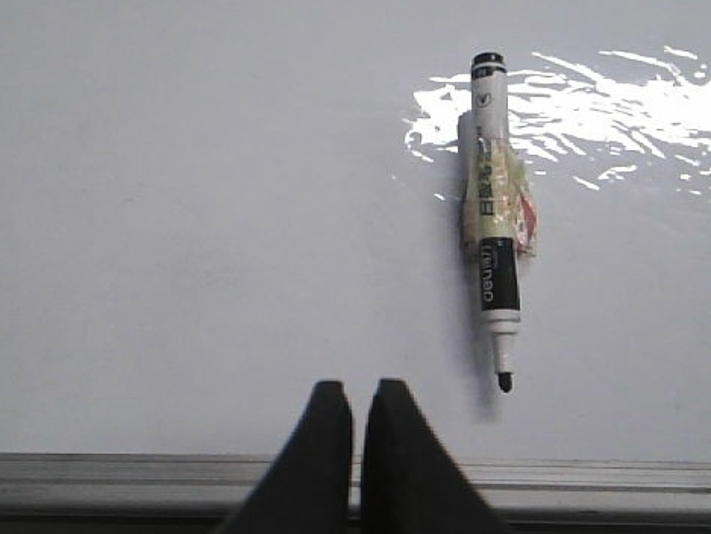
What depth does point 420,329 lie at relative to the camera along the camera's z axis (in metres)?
0.299

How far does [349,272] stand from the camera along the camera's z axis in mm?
306

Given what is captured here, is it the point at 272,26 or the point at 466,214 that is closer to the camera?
the point at 466,214

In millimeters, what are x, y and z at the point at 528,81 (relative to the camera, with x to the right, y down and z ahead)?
(78, -84, 332)

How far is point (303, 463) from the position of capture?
0.089 metres

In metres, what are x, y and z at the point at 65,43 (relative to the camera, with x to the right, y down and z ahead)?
(-0.131, -0.101, 0.337)

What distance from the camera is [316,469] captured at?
8.8 centimetres

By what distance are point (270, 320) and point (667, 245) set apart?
16.6 centimetres

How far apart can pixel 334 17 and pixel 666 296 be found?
0.190m

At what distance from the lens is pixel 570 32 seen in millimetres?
340

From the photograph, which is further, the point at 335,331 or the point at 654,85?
the point at 654,85

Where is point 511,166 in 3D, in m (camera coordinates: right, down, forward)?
(0.062, -0.040, 0.293)

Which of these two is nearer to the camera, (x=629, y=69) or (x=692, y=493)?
(x=692, y=493)

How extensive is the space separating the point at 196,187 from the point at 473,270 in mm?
122

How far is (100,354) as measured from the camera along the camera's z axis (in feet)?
0.971

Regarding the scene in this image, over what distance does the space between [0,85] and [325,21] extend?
0.147m

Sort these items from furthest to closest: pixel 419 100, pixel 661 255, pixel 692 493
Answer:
1. pixel 419 100
2. pixel 661 255
3. pixel 692 493

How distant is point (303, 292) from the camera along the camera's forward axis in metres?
0.303

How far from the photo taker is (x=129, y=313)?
0.300 metres

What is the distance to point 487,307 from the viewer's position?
281 mm

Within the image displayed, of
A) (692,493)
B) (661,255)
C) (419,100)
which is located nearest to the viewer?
(692,493)

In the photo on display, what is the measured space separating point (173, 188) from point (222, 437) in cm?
10.5

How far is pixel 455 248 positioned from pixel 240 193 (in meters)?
0.094
